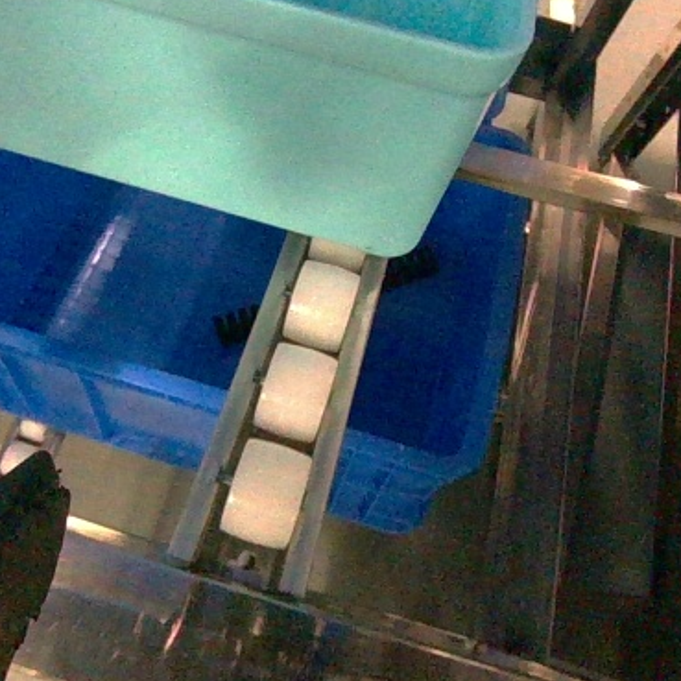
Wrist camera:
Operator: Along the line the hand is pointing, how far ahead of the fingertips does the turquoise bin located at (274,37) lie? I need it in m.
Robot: Approximately 0.121 meters.
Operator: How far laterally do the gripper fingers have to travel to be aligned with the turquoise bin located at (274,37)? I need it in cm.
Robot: 1.9 centimeters left.
